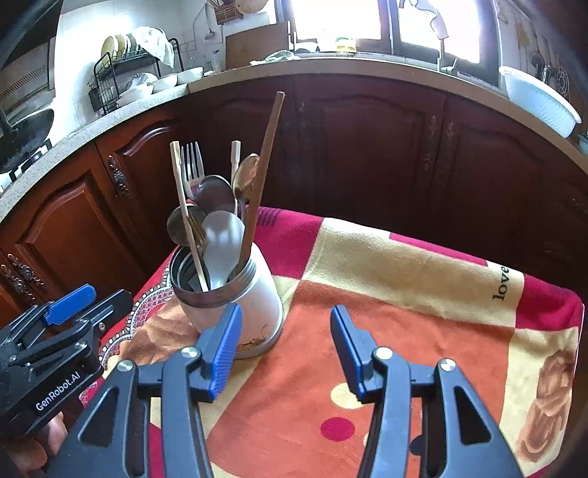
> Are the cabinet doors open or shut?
The cabinet doors are shut.
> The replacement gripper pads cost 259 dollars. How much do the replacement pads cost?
259 dollars
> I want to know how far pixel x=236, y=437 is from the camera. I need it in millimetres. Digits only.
176
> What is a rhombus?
A rhombus is a four-sided flat shape whose sides are all equal in length.
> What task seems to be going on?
Handling kitchen utensils
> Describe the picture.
A gripper with blue-tipped fingers is over a colourful cloth where a white container holds utensils, with dark red wooden cabinets and a countertop behind.
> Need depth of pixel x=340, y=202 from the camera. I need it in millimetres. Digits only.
703
